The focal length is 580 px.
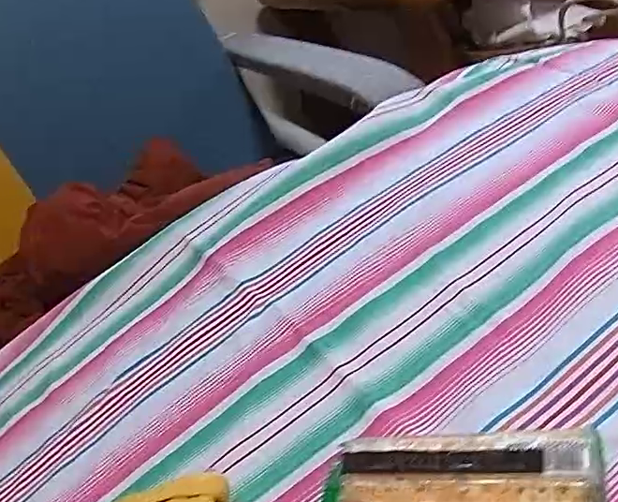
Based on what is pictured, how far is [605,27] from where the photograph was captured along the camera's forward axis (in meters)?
0.870

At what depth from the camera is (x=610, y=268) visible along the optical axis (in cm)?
26.5

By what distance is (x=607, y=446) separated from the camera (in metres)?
0.193

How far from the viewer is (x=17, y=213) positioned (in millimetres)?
834

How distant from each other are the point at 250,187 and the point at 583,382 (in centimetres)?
26.9

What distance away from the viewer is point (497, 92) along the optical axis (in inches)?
17.49

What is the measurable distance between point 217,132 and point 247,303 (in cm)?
63.2

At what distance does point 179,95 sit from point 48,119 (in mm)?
205

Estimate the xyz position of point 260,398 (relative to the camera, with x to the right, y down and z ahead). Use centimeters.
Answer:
(-2.4, 7.2, 27.7)

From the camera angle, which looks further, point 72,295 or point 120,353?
point 72,295

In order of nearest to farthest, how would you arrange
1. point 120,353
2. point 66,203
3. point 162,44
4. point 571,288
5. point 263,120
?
point 571,288, point 120,353, point 66,203, point 162,44, point 263,120

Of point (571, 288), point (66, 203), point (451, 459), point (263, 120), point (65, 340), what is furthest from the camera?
point (263, 120)

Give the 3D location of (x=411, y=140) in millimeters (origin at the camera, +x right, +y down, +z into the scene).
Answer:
(74, -85, 419)

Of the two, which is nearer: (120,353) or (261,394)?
(261,394)

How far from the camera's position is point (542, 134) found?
1.246 feet

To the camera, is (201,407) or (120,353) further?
(120,353)

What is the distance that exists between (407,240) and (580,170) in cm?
12.2

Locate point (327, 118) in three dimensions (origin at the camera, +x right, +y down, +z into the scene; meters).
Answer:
(0.037, -0.275, 1.165)

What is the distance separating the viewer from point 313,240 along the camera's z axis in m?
0.363

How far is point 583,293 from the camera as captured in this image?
0.257m

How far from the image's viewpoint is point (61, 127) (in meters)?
0.831

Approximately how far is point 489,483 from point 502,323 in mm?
98

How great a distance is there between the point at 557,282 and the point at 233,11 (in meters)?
1.087
